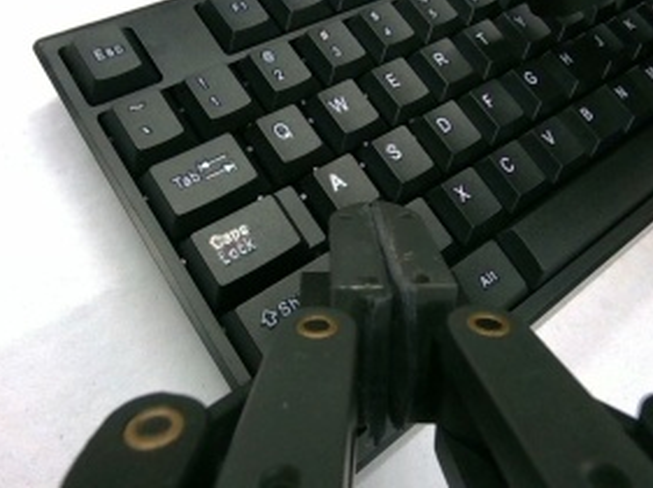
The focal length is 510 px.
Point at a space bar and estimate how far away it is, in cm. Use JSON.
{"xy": [554, 233], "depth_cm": 13.7}
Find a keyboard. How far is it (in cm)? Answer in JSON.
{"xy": [359, 75], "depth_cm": 14.6}
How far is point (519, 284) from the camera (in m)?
0.127
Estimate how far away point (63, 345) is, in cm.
11.5
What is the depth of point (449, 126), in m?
0.141
